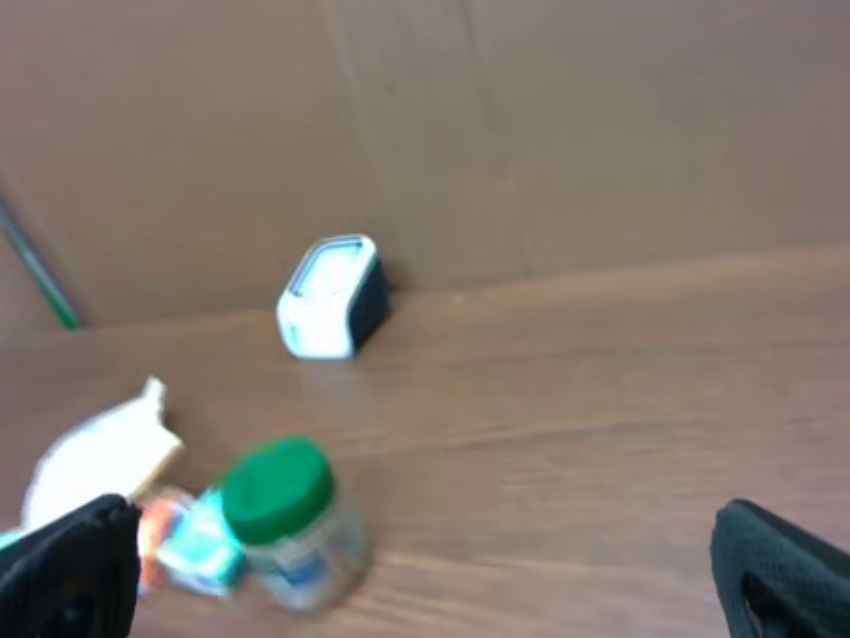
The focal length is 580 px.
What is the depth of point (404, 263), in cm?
71.1
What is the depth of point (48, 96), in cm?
76.7
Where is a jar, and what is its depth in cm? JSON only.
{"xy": [293, 516], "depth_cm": 30.8}
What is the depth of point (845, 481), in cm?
31.9
